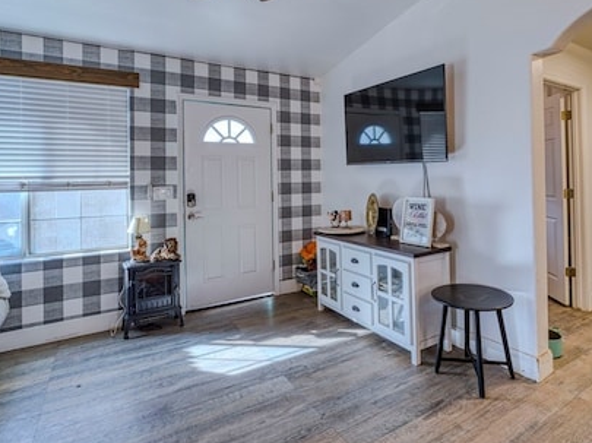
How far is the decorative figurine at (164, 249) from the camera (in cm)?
308.4
